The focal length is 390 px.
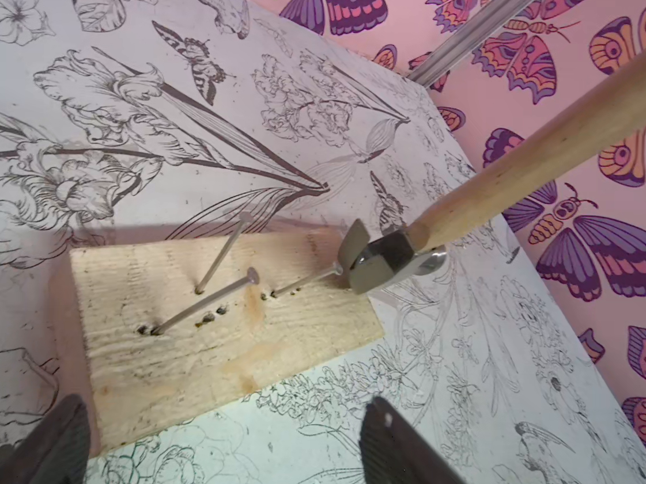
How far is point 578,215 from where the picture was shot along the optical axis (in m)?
0.733

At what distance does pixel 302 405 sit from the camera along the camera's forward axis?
0.266 m

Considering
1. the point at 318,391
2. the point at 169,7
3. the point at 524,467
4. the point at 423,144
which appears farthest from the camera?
the point at 423,144

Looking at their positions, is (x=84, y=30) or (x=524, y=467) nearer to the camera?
(x=84, y=30)

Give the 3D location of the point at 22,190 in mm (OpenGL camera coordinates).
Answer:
(-165, 25, -182)

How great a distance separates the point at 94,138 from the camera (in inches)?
9.00

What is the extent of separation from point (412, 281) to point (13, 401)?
365mm

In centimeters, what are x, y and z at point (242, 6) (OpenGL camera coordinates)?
(-10.1, 28.4, -46.3)

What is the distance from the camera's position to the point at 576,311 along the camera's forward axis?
0.742 meters

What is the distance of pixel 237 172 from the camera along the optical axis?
31.8 cm

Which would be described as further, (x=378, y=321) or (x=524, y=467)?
(x=524, y=467)

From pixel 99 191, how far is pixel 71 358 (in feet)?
0.340

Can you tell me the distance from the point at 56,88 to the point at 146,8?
15.3 cm

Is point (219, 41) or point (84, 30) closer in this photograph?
point (84, 30)

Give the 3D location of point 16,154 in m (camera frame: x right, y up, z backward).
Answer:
(-0.175, 0.046, -0.186)

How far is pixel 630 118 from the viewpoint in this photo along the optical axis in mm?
183

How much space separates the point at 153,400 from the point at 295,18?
1.938 ft

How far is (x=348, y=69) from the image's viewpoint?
0.610 metres

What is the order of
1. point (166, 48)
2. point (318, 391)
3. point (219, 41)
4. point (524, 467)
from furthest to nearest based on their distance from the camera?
point (524, 467) > point (219, 41) > point (166, 48) > point (318, 391)

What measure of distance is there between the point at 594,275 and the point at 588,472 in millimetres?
312

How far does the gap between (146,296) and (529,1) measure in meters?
0.839

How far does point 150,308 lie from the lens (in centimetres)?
17.1

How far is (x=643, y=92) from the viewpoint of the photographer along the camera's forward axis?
0.581ft
